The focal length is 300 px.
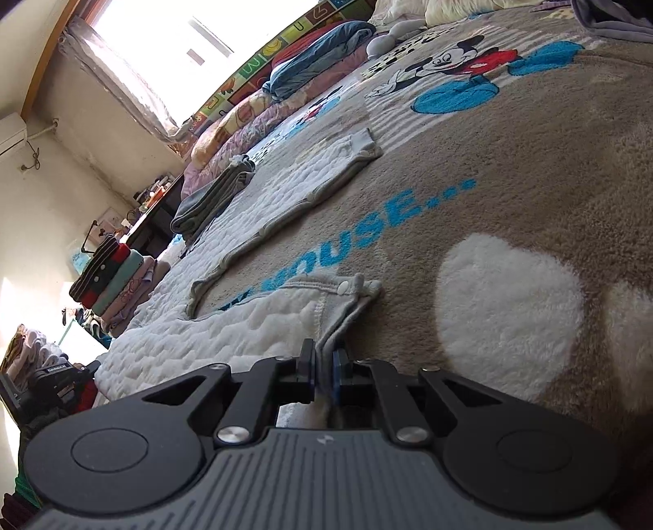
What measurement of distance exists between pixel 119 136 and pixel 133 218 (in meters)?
0.67

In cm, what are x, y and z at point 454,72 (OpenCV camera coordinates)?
(16.9, -25.8, 29.7)

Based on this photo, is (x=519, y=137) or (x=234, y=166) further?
(x=234, y=166)

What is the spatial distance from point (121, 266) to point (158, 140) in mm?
1660

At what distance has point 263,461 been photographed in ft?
0.16

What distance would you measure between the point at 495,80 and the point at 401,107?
0.420ft

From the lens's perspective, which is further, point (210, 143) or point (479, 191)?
point (210, 143)

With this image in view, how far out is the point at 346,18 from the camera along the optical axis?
123.4 centimetres

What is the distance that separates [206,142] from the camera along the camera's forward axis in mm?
1459

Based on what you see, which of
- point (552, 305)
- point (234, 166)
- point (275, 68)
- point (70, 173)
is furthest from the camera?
point (70, 173)

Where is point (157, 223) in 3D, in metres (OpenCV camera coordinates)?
(-1.363, -0.429, 2.232)

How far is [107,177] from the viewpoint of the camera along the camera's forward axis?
2002 mm

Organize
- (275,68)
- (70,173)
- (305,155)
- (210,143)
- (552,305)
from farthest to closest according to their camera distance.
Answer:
(70,173)
(210,143)
(275,68)
(305,155)
(552,305)

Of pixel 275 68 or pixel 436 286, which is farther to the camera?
pixel 275 68

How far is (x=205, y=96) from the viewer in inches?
64.40

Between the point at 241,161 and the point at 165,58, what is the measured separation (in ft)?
5.46

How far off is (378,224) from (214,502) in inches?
7.23

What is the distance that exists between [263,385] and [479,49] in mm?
487

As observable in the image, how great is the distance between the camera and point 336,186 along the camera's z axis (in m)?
0.27

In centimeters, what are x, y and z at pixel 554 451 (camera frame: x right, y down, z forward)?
(4.8, 3.6, 4.0)

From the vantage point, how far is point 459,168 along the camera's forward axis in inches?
6.72

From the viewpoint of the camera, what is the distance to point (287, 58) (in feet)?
4.20

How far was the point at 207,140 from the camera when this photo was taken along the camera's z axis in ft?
4.82
